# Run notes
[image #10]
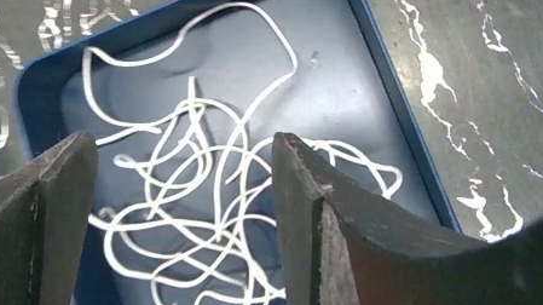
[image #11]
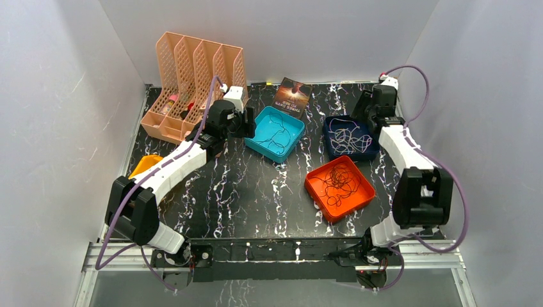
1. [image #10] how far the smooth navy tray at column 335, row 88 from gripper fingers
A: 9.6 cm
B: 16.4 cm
B
